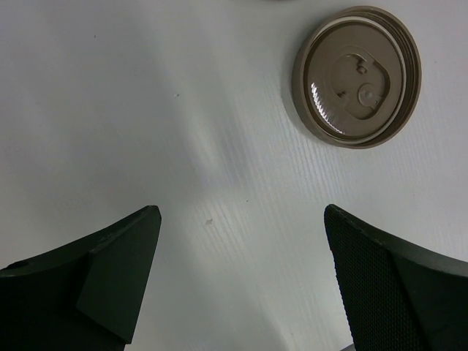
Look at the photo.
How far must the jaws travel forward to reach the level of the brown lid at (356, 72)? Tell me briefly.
Approximately 15.0 cm.
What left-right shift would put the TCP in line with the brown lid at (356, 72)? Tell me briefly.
Just about 10.2 cm right.
